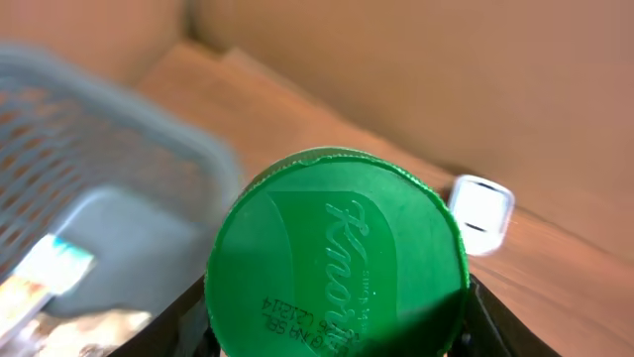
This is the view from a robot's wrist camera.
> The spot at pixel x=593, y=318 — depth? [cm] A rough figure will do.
Somewhere near 62 centimeters.
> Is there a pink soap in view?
No.
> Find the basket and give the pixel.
x=89, y=169
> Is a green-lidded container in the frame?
Yes.
